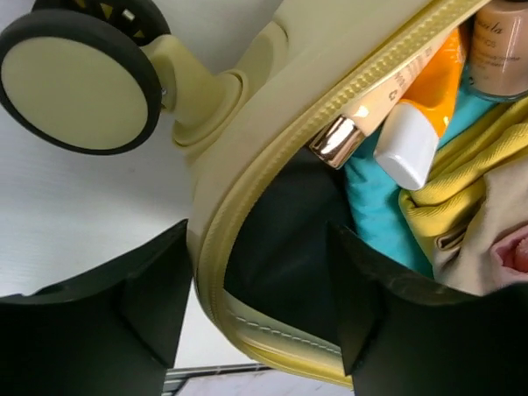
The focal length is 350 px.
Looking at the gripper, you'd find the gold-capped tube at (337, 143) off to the right in this shot.
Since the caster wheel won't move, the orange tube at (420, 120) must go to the left in the image to meet it.
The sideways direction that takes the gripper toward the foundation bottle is right.
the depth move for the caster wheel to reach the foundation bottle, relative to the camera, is farther
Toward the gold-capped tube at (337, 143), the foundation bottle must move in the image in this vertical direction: down.
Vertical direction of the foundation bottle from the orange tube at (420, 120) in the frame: up
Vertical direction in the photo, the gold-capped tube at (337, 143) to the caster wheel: up.
